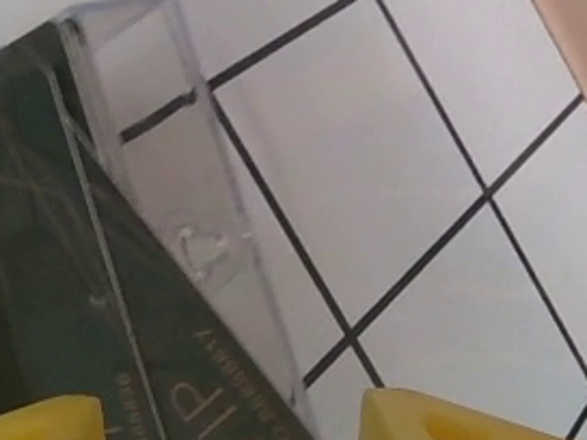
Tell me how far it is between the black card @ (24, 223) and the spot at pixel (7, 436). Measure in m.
~0.078 meters

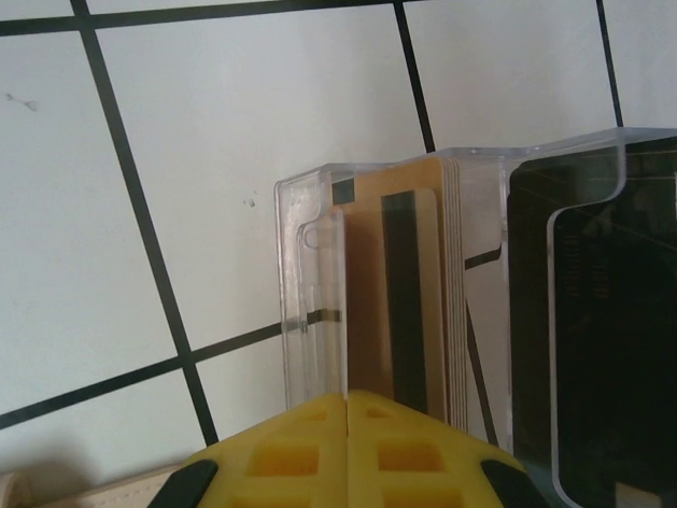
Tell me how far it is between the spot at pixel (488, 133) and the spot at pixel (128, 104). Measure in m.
~0.125 meters

